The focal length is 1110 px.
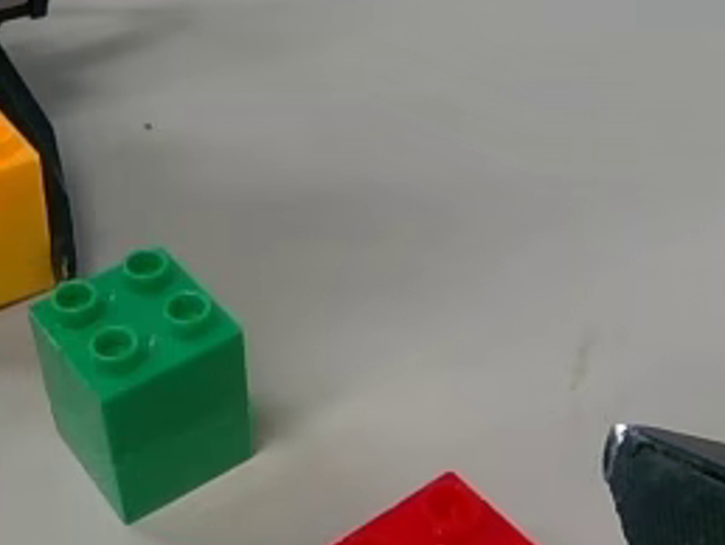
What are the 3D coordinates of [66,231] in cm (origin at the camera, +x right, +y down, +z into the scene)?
(-7.0, -1.0, 26.0)

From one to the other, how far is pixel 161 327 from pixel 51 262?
68mm

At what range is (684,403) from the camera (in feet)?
0.793

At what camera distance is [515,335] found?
0.256 meters

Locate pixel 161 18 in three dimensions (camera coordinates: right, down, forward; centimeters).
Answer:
(-6.5, -8.2, 36.0)

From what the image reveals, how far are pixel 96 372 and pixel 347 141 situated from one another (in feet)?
0.441

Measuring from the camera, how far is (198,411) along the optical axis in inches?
8.16

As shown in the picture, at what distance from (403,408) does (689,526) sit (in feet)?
0.483

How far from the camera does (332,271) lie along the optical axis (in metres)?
0.271

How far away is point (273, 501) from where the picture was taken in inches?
8.71

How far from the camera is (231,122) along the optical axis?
1.044 feet

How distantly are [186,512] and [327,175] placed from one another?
0.112 metres

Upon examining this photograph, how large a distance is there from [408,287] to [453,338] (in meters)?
0.019

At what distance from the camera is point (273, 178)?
299 millimetres

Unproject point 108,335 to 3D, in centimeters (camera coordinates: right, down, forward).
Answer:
(-4.6, 1.1, 19.8)

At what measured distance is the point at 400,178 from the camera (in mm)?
298

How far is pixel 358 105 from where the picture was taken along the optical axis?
32.3 centimetres
